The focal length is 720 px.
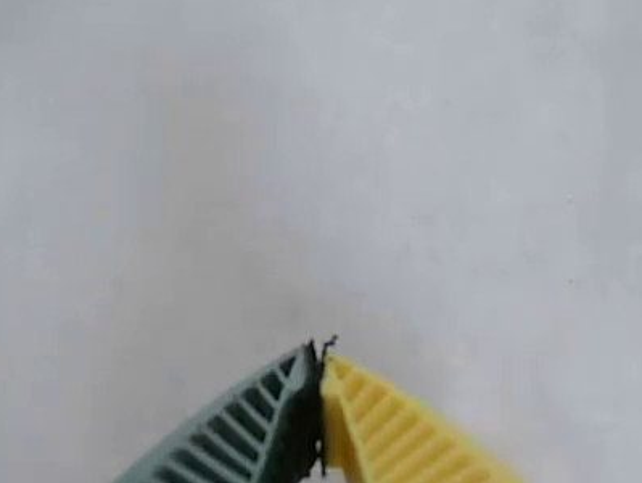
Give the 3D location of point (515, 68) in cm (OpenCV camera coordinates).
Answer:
(4.6, -4.1, 16.9)

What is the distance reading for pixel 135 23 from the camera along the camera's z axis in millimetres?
215

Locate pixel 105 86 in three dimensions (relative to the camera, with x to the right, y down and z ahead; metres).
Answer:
(-0.061, -0.044, 0.212)

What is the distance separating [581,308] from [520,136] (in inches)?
1.66

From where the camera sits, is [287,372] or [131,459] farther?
[131,459]

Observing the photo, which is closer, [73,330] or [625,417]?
[625,417]

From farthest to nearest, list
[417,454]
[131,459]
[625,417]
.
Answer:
[131,459] → [625,417] → [417,454]

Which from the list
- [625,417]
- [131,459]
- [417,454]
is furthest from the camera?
[131,459]

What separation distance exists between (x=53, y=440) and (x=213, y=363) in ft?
0.15

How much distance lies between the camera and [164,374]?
0.18m

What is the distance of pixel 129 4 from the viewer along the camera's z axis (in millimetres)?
218

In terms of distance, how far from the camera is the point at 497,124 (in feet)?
0.55

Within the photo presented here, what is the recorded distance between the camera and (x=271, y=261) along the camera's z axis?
0.18 meters

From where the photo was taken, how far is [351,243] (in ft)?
0.56

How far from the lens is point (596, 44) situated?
0.538 feet

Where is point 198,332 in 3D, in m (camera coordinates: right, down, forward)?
(-0.030, 0.022, 0.179)

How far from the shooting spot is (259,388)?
4.61 inches

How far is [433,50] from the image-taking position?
0.18 metres

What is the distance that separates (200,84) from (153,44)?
0.02 meters

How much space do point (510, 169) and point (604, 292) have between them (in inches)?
1.36

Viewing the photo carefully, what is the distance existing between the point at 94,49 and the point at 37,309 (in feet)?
0.25

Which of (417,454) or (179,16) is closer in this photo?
(417,454)

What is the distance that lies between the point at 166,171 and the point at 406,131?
6.6cm
